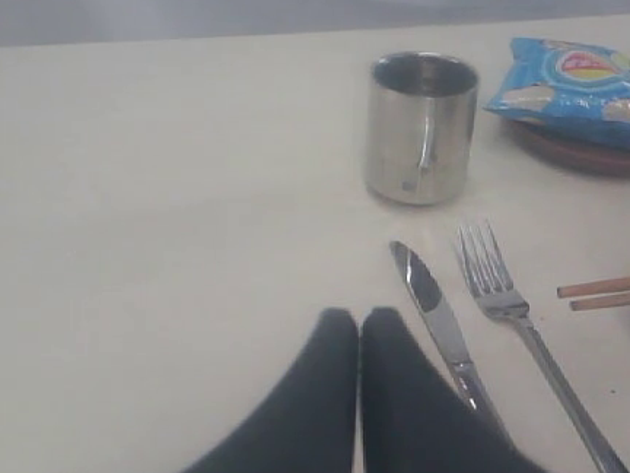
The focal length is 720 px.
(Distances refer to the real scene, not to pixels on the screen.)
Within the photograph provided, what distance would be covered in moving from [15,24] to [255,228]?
14.12 inches

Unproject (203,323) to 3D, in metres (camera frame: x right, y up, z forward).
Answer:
(-0.055, -0.043, 0.368)

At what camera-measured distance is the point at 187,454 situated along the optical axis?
30.8cm

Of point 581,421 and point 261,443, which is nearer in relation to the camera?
point 261,443

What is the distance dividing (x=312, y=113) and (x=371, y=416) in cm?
47.5

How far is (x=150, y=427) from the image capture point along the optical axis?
32.0 centimetres

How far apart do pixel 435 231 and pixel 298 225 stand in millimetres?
82

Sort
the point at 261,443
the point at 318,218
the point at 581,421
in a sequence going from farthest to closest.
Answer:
the point at 318,218
the point at 581,421
the point at 261,443

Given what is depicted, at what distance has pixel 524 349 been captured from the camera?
34.9 cm

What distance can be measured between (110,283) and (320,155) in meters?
0.174

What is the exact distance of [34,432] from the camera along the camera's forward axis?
0.319 metres

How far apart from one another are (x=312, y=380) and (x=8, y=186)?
425 millimetres

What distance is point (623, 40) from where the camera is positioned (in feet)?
2.227

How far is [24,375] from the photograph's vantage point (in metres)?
0.344

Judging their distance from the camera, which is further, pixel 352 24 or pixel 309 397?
pixel 352 24

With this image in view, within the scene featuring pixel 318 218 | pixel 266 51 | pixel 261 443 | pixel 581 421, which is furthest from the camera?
pixel 266 51

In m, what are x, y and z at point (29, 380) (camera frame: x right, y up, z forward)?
(-0.127, -0.064, 0.341)

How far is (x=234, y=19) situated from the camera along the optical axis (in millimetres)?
678

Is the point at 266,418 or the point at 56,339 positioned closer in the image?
the point at 266,418

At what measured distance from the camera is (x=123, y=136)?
1.704 feet

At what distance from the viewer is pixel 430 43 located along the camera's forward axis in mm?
668

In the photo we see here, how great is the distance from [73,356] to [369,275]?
0.500 feet

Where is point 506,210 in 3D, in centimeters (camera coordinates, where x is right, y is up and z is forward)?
(12.0, 1.6, 44.4)
